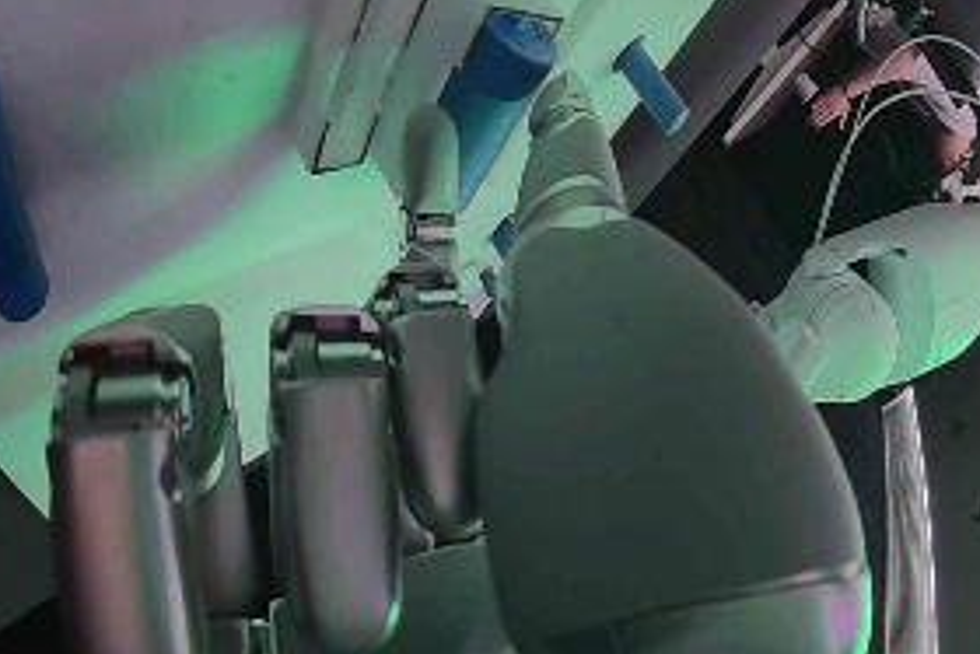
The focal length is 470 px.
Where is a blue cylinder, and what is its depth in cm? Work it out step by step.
Location: (495, 96)
Endpoints: (448, 77), (518, 118)
Apparent size = √((518 - 448)² + (118 - 77)²) = 81 px
Physical size ≈ 2.2 cm
Distance = focal length · physical size / apparent size = 470 · 2.2 / 81 = 12.8 cm
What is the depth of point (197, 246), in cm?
12.7
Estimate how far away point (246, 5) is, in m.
0.087
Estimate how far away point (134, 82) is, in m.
0.078
